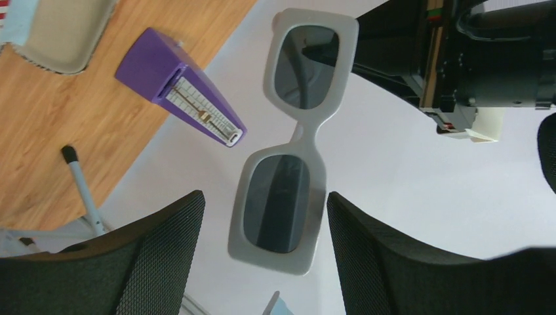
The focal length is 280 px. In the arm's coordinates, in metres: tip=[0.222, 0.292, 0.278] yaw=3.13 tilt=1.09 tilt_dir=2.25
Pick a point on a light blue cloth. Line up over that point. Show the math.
Light blue cloth: pixel (18, 21)
Where the gripper would land: (260, 189)
Offset right in the picture: about -0.037 m
Offset up in the picture: about -0.094 m (as if seen from straight overhead; perspective puts the point's pixel above the landing spot)
Picture right, in the arm's axes = (cos(yaw), sin(yaw)) = (cos(3.13), sin(3.13)) = (-1.000, 0.012)
Picture up, in the arm's axes = (-sin(yaw), cos(yaw)) = (-0.012, -1.000)
Move = offset right * picture right + offset up * picture up = -0.037 * (-1.000, 0.012) + (-0.094) * (-0.012, -1.000) = (0.038, 0.094) m
Goal = tip + move = (0.222, 0.292) + (0.038, 0.094) = (0.260, 0.386) m
Distance to move = sqrt(0.038^2 + 0.094^2) = 0.101 m
Lined up already (within 0.02 m)? 0.101 >= 0.02, so no
